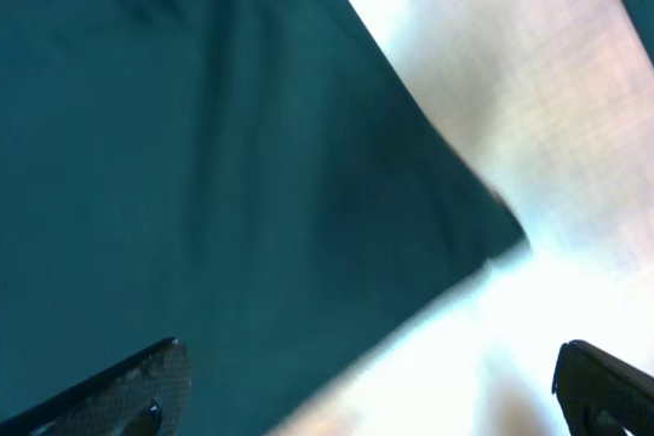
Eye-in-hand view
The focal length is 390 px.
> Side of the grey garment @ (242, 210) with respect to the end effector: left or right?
left
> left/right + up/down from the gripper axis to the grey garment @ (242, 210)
left by 9.4 cm; down by 4.2 cm
